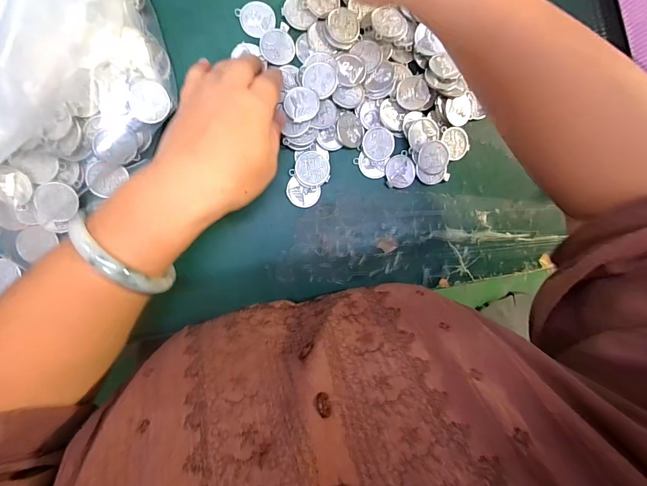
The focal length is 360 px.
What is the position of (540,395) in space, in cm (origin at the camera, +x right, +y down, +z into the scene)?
(11.4, 7.9, 18.6)

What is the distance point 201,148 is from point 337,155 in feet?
0.437

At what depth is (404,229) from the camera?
32.6 cm

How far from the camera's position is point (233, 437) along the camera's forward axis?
0.585 feet

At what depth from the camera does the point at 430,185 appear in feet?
1.082

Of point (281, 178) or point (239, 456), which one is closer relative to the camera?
point (239, 456)

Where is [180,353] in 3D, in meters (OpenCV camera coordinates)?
(-0.085, 0.066, 0.214)

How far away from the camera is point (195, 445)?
17.3 cm

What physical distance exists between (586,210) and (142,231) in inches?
11.06

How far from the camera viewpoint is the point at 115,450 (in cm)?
17.0

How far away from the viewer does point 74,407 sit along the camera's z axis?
0.208 m

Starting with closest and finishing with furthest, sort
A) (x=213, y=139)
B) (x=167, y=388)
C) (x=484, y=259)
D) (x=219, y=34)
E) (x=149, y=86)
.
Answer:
(x=167, y=388)
(x=213, y=139)
(x=149, y=86)
(x=219, y=34)
(x=484, y=259)

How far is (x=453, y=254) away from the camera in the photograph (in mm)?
337

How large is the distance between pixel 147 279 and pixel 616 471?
250 millimetres

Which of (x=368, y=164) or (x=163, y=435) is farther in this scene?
(x=368, y=164)

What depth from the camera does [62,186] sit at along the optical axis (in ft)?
0.868

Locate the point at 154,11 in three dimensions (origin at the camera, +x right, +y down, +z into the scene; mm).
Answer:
(-135, -186, 285)

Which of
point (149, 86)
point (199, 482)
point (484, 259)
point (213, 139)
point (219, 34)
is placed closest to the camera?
point (199, 482)

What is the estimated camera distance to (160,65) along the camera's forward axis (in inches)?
11.20

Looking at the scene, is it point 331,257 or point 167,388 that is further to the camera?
point 331,257

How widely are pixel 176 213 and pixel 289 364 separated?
111 millimetres

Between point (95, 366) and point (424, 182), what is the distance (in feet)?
0.950

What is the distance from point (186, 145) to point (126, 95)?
0.091 meters
